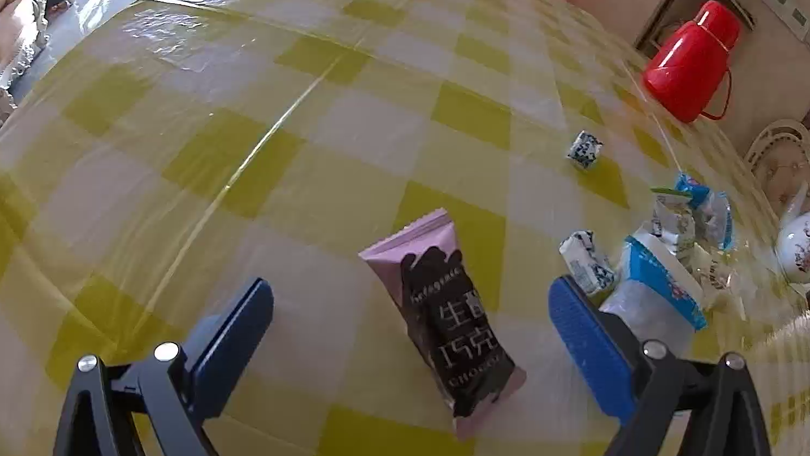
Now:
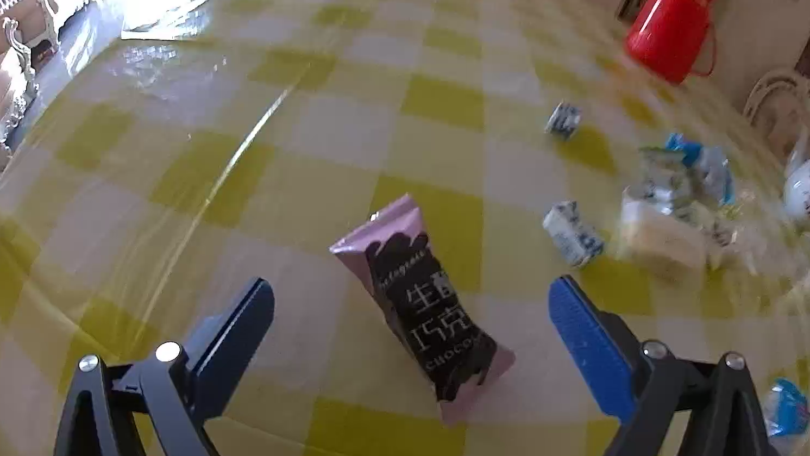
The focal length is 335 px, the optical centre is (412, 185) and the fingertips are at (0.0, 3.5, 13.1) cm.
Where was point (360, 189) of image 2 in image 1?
[388, 194]
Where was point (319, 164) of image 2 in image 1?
[347, 162]
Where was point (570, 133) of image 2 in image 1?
[590, 163]
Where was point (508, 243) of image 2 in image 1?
[527, 265]
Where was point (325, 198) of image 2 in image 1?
[353, 199]
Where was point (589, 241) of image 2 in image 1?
[602, 272]
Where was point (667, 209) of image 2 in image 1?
[673, 251]
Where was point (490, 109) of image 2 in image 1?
[516, 128]
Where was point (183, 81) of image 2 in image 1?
[207, 53]
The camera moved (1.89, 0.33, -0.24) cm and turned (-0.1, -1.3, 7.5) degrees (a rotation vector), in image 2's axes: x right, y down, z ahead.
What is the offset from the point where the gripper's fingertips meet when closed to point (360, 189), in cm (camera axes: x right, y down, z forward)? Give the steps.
In image 1: (388, 194)
Lens distortion: small
With the camera's turn undone = (388, 194) rotated by (0.1, 1.3, -7.5) degrees = (397, 196)
Disparity in x = 397 − 360 = 37 px
Pixels from centre = 397 − 412 = -15 px
Depth = (focal length × move right − pixels from centre × move ahead) / disparity = (335 × 1.89 − (-15) × (-0.24)) / 37 = (633.15 − 3.6) / 37 = 629.55 / 37 = 17.0 cm
Right of the camera = (x − centre x) × depth / focal length = (360 − 412) × 17.0 / 335 = -2.6 cm
Down from the camera = (y − centre y) × depth / focal length = (189 − 185) × 17.0 / 335 = 0.2 cm
From the fingertips = (right, down, depth) − fingertips = (-2.6, 0.2, 17.0) − (0.0, 3.5, 13.1) = (-2.6, -3.3, 3.9) cm
Between the fingers? no
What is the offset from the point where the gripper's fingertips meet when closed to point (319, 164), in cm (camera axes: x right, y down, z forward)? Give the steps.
In image 1: (347, 162)
Lens distortion: too large to triangulate
Depth by eye ≈ 17.3 cm
Right of the camera ≈ -5.0 cm
Down from the camera ≈ -1.1 cm
From the fingertips = (right, down, depth) − fingertips = (-5.0, -1.1, 17.3) − (0.0, 3.5, 13.1) = (-5.0, -4.6, 4.2) cm
Between the fingers? no
